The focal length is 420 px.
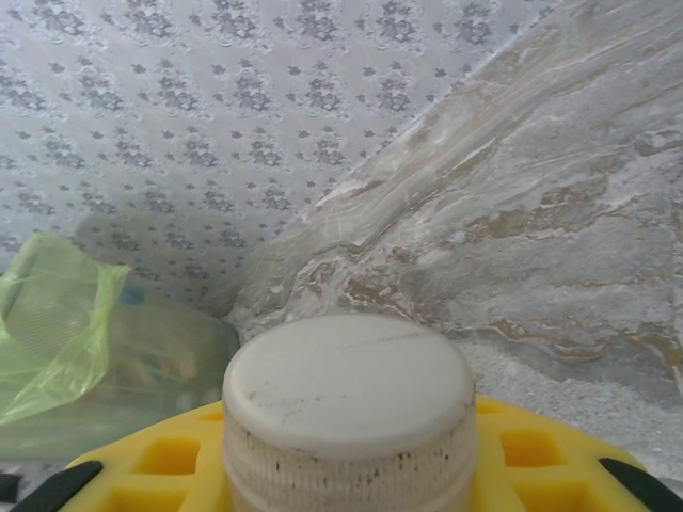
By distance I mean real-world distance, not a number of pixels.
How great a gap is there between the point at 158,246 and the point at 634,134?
655 millimetres

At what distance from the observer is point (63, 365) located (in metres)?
0.403

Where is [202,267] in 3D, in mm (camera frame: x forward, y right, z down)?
(741, -250, 19)

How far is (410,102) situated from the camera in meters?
0.525

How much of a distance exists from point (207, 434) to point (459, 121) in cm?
45.5

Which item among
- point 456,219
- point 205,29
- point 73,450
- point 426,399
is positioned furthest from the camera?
point 73,450

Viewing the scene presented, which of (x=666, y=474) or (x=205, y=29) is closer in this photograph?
(x=666, y=474)

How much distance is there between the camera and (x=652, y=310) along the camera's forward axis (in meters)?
0.259

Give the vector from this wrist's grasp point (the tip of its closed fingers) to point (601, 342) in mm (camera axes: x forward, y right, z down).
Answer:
(179, 170, 22)

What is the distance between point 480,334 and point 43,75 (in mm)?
533

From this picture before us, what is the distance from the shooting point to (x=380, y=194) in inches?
20.03

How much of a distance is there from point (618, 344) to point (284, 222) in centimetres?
50.1

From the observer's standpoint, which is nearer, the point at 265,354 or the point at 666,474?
the point at 265,354

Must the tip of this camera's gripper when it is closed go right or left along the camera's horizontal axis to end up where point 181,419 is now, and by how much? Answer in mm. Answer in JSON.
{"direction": "left", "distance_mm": 31}

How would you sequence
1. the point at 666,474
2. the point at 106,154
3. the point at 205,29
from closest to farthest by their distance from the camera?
the point at 666,474 < the point at 205,29 < the point at 106,154

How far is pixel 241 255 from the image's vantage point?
0.726 meters

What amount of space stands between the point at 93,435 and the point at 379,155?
0.477m

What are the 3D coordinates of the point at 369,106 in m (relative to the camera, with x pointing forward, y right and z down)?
(0.524, 0.034, -0.190)

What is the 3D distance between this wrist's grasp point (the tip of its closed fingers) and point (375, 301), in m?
0.350

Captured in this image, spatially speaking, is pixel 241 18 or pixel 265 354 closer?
pixel 265 354

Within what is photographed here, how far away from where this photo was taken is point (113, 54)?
0.449m

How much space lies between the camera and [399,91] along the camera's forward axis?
511mm

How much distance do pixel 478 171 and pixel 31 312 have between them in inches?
17.91

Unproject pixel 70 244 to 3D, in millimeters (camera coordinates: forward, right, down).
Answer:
(480, -316, -14)

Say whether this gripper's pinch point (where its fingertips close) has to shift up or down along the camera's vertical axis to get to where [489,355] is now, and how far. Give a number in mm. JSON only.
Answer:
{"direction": "down", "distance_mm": 42}

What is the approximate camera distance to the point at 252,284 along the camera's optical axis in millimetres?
654

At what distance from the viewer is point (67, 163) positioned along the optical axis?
0.551m
